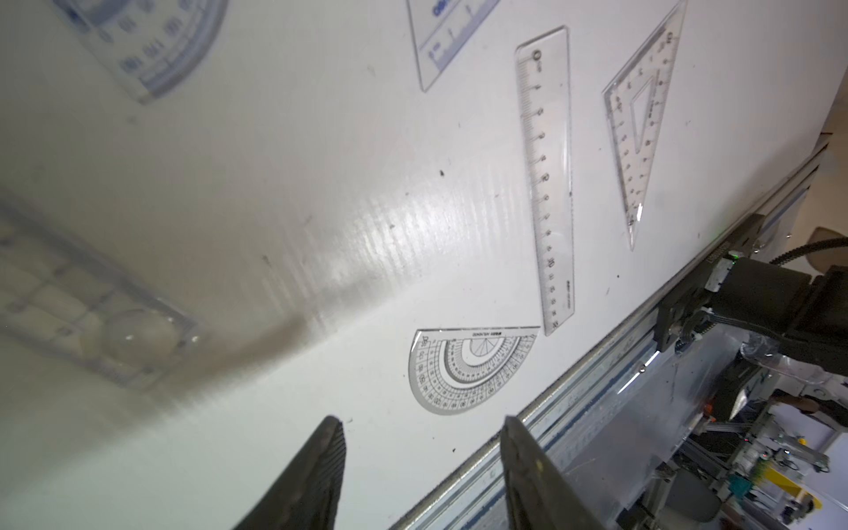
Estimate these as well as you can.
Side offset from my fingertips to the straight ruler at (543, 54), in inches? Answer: Right 2.0in.
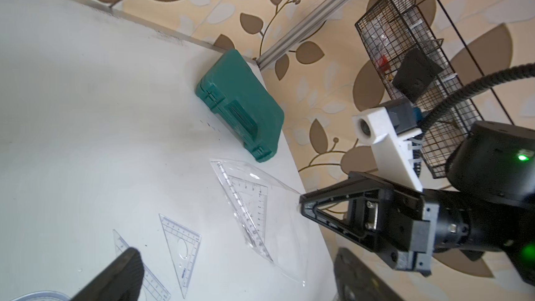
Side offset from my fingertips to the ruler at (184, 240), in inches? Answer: Left 3.4in.
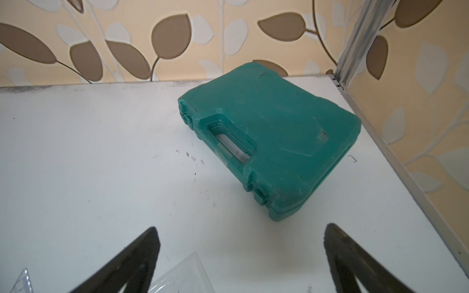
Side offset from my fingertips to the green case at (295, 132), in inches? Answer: Right 3.0in.
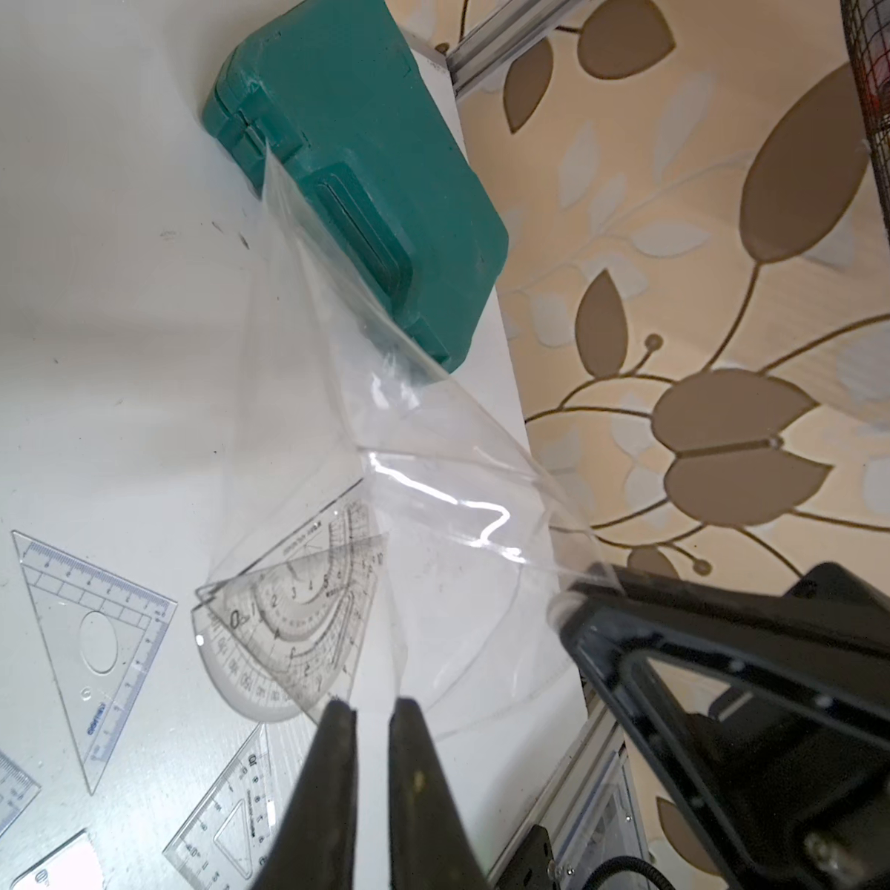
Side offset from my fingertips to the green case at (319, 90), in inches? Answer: Left 1.4in.
